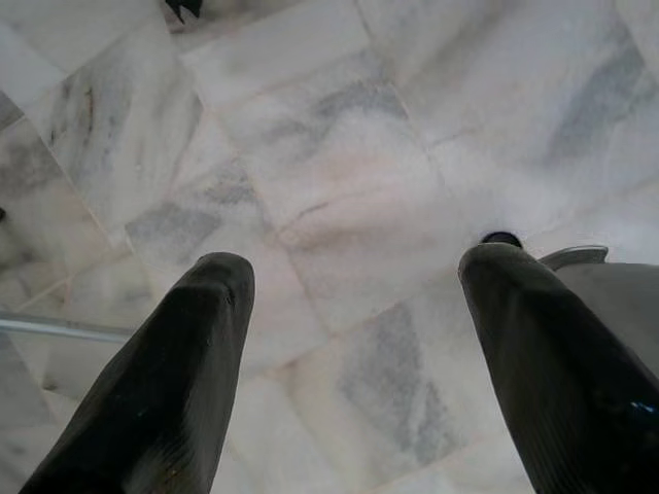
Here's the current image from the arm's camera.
Q: So how far away from us is pixel (389, 289) in this picture?
1. 0.670 metres 2. 0.146 metres 3. 0.312 metres
A: 1.
Q: Distance of pixel (355, 329) from the lens?
1. 0.683 metres 2. 0.371 metres
A: 1.
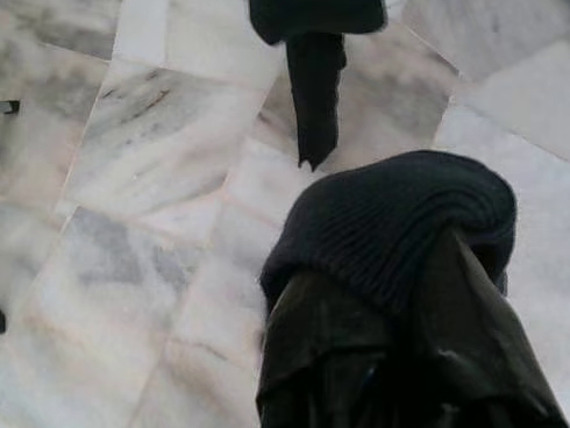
Q: So how far away from us is pixel (173, 101) in this picture?
1. 0.909 metres 2. 1.754 metres 3. 0.471 metres
A: 1.
Q: Distance of pixel (35, 202) from the lens?
1. 1.911 metres 2. 0.880 metres
A: 2.
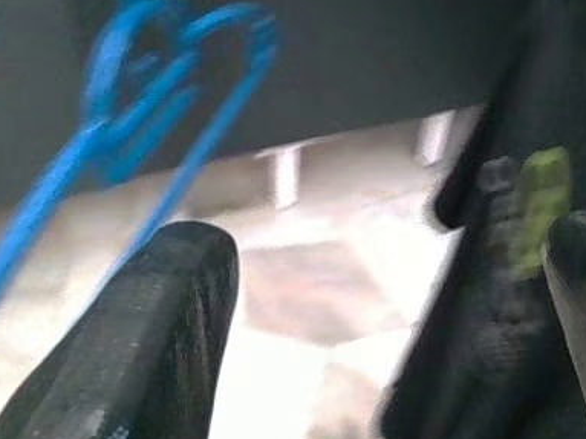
Q: So how far away from us is pixel (355, 407) in this picture?
1. 0.988 metres 2. 0.225 metres 3. 0.107 metres 4. 0.471 metres
A: 1.
Q: Distance of pixel (69, 355) from the lens?
1. 0.097 metres 2. 0.144 metres 3. 0.066 metres 4. 0.045 metres
A: 3.
